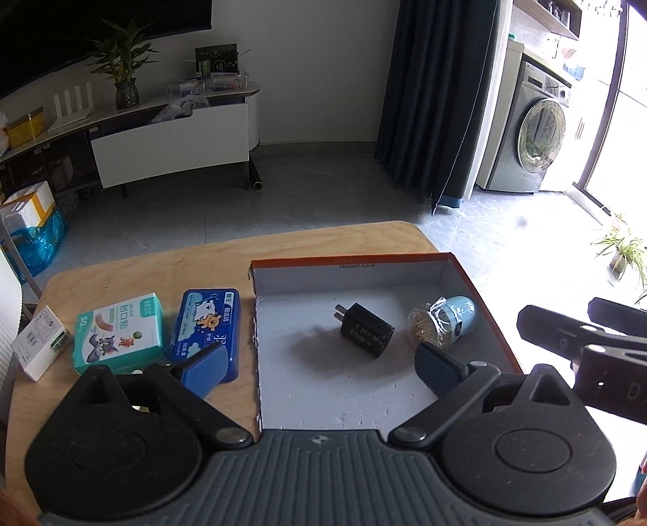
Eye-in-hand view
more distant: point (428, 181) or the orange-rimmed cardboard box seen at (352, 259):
point (428, 181)
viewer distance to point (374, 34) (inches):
44
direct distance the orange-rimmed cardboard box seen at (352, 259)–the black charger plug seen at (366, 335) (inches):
3
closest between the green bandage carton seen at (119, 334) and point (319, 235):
green bandage carton seen at (119, 334)
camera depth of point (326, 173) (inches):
55
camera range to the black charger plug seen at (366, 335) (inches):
10
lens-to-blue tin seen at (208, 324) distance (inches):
10
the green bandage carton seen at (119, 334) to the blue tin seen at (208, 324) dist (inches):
4
